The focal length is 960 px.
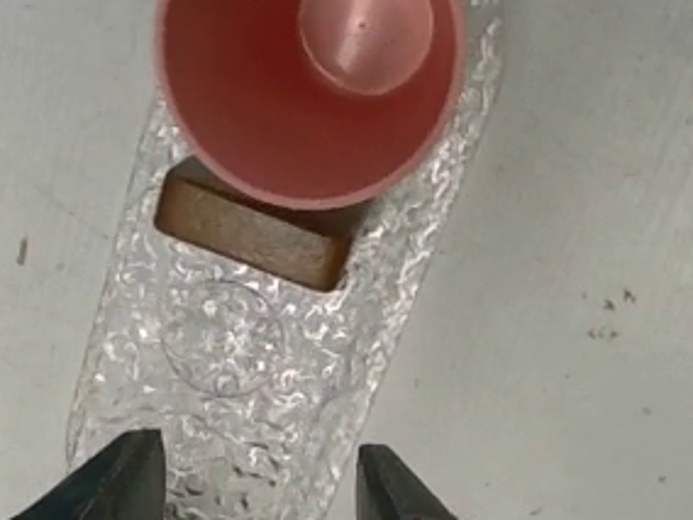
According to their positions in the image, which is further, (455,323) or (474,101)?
(455,323)

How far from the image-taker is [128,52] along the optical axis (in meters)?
0.360

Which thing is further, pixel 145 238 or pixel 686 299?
pixel 145 238

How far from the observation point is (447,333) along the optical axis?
36.9cm

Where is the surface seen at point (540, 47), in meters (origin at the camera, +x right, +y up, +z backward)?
(0.065, 0.071, -0.337)

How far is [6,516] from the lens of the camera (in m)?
0.427

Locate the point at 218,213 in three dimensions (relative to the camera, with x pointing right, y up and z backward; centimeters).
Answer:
(-3.8, 1.3, -28.4)

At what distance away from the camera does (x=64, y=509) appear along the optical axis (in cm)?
10.7

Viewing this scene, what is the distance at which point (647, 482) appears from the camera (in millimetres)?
372

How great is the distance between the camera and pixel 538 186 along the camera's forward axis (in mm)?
349

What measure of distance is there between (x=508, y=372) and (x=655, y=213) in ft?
0.257

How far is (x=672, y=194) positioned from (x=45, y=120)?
0.234 m

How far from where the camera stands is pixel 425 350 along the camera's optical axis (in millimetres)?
373

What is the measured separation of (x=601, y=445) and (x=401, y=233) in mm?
113

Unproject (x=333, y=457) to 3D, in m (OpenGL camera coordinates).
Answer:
(-0.006, -0.081, -0.390)

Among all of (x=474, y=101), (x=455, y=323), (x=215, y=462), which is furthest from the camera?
(x=215, y=462)

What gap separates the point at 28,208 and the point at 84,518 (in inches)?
11.94

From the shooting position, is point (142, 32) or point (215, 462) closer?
point (142, 32)

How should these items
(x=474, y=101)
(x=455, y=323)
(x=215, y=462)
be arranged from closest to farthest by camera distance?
1. (x=474, y=101)
2. (x=455, y=323)
3. (x=215, y=462)

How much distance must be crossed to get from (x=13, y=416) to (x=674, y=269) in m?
0.278

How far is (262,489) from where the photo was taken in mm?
398

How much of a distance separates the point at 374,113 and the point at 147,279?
0.119 metres

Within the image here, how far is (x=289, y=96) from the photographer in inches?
12.32
